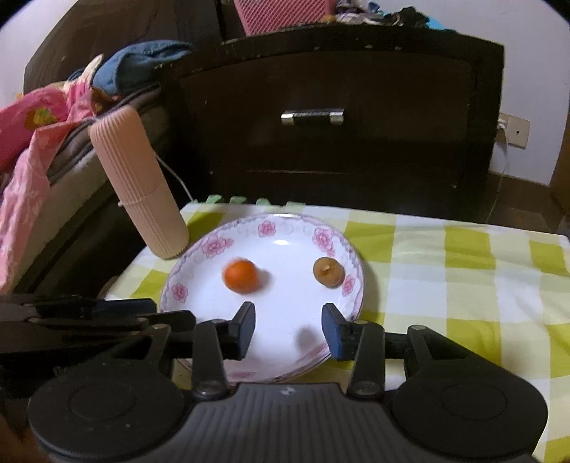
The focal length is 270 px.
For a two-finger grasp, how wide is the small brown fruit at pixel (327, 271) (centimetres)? 3.0 cm
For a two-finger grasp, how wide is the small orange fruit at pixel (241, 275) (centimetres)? 3.3 cm
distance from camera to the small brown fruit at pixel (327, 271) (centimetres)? 22.4 cm
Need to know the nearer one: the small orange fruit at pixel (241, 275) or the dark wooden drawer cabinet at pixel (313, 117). The small orange fruit
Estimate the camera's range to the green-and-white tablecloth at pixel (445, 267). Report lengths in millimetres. 228 mm
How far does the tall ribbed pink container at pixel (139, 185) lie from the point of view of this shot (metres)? 0.244 m
